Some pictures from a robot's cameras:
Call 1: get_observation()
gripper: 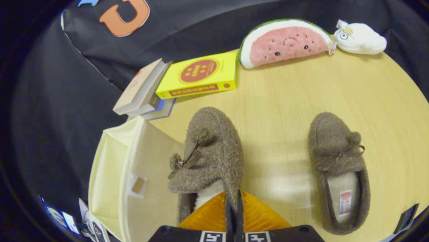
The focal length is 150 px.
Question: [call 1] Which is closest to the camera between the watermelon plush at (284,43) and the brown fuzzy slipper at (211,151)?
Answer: The brown fuzzy slipper

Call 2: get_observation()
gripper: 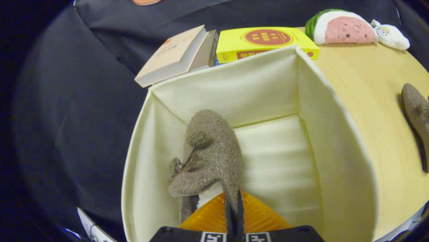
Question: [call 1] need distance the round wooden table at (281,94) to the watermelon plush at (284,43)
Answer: 17.8 cm

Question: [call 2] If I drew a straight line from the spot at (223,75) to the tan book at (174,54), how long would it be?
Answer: 24.5 cm

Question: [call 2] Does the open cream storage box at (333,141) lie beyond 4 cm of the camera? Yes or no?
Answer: Yes

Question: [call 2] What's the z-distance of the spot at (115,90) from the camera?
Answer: 68.4 cm

